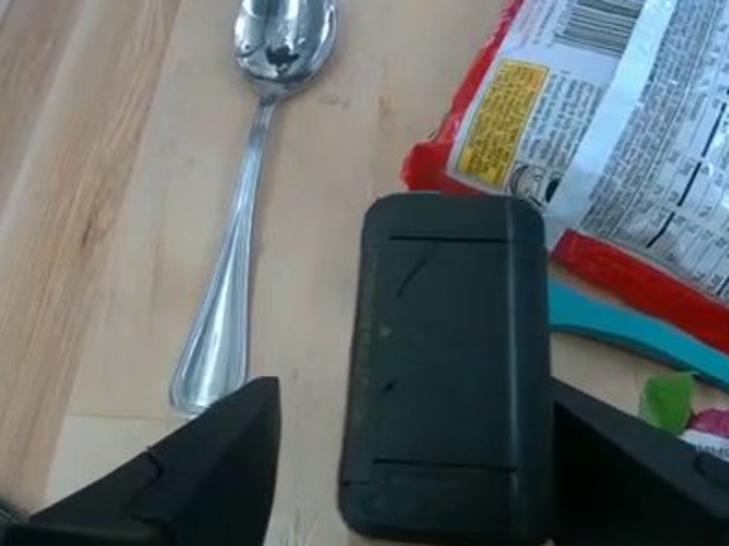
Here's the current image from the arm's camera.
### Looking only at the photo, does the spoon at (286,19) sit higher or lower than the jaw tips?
Higher.

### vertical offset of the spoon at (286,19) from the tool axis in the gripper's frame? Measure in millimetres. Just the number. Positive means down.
-78

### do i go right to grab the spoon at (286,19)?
No.

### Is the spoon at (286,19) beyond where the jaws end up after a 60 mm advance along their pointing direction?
Yes.

